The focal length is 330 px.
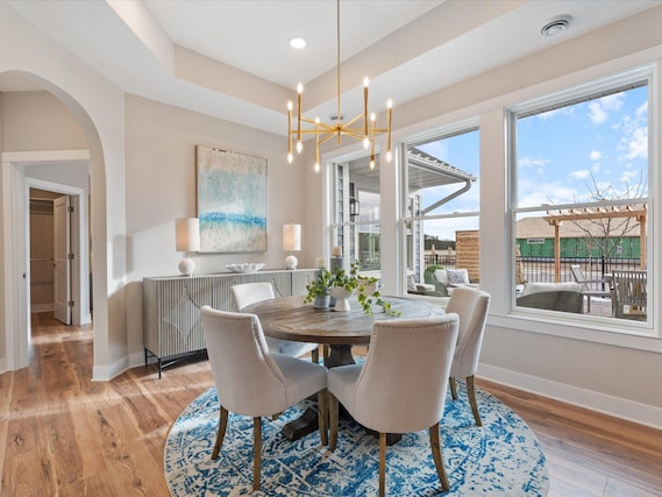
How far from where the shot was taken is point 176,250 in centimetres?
364

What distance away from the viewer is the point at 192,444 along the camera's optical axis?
2.04 metres

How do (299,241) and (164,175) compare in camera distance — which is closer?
(164,175)

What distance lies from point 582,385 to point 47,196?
8237mm

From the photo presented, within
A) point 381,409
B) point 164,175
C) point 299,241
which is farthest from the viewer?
point 299,241

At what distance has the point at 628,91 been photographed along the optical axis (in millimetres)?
2522

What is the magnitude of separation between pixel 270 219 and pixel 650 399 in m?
4.07

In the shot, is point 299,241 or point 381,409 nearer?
point 381,409

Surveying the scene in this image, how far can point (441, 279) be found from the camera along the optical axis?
12.1 ft

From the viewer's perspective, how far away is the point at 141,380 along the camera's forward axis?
10.0 feet

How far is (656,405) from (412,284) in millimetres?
2159

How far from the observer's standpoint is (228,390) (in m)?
1.73

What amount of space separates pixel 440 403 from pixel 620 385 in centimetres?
176

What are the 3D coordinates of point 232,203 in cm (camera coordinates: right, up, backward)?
(-125, 57, -418)

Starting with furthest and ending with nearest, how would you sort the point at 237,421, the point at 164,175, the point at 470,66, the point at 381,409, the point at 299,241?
1. the point at 299,241
2. the point at 164,175
3. the point at 470,66
4. the point at 237,421
5. the point at 381,409

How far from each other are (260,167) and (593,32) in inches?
139

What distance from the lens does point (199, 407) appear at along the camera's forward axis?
2.52 metres

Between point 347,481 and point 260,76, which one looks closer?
point 347,481

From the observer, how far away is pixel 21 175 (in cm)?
344

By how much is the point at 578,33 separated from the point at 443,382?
281 centimetres

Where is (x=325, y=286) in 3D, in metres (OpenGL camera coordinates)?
(-0.04, -0.27, -2.34)

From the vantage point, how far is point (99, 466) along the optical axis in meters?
1.83

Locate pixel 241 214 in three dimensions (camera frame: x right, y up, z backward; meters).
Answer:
(-1.16, 0.44, -4.28)
